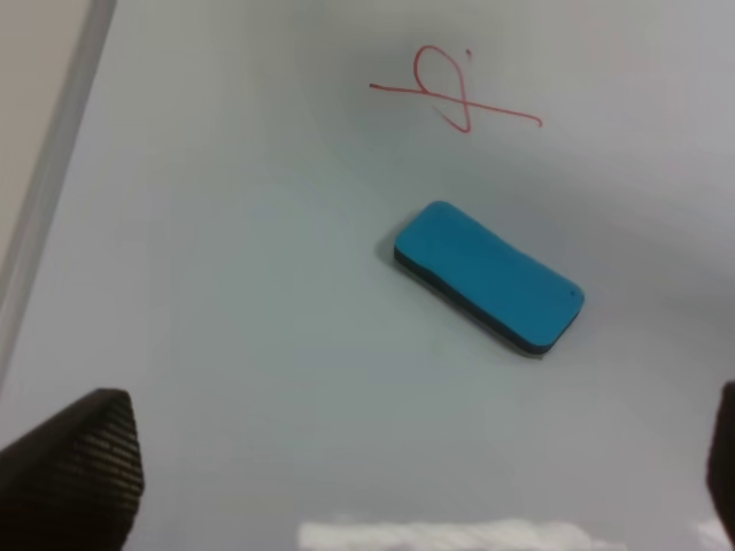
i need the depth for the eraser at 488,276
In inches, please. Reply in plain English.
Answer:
Looking through the camera, the eraser at 488,276 is about 16 in away.
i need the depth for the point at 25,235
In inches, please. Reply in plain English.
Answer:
Looking through the camera, the point at 25,235 is about 16 in away.
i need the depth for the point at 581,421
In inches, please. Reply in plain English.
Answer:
Looking through the camera, the point at 581,421 is about 15 in away.
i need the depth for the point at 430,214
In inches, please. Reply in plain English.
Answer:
Looking through the camera, the point at 430,214 is about 16 in away.
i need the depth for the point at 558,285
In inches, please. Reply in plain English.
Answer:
Looking through the camera, the point at 558,285 is about 16 in away.
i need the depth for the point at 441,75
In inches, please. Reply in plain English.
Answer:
Looking through the camera, the point at 441,75 is about 19 in away.
